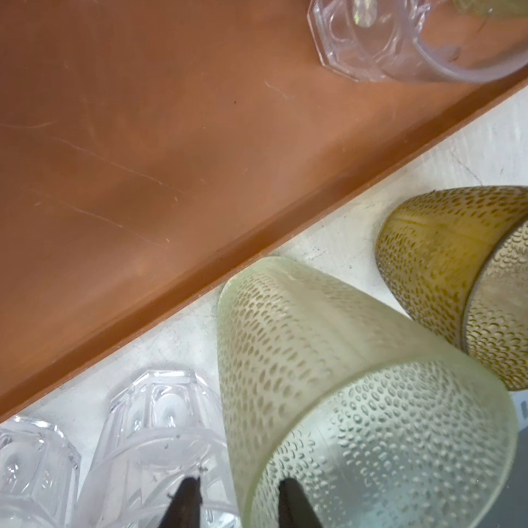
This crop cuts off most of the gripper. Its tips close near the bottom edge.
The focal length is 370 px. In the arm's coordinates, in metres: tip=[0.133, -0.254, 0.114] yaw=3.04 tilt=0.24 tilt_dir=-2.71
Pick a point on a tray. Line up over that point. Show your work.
Tray: pixel (1, 164)
Going straight down, the gripper lands at: (234, 507)
Error right in the picture: about -0.074 m
Error up in the picture: about 0.075 m
Picture right, in the arm's axes = (cos(yaw), sin(yaw)) = (cos(3.04), sin(3.04)) = (-0.995, 0.101)
Picture up, in the arm's axes = (-sin(yaw), cos(yaw)) = (-0.101, -0.995)
Move = error right * picture right + error up * picture up = -0.074 * (-0.995, 0.101) + 0.075 * (-0.101, -0.995) = (0.066, -0.082) m
Goal = tip + move = (0.133, -0.254) + (0.066, -0.082) = (0.199, -0.336) m
Distance to move = sqrt(0.066^2 + (-0.082)^2) = 0.105 m
Lined up before the move (within 0.02 m)? 0.105 >= 0.02, so no
